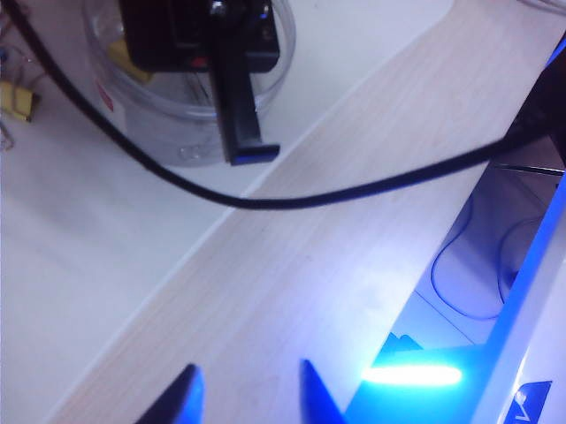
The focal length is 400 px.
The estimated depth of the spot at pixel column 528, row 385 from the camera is 33 cm.
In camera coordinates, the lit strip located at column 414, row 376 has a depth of 61 cm.
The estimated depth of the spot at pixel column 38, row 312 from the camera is 19 cm.
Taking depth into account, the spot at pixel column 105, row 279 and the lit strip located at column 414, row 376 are 54 cm apart.
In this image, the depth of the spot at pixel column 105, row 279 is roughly 21 cm.
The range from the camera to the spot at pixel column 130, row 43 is 14 cm.
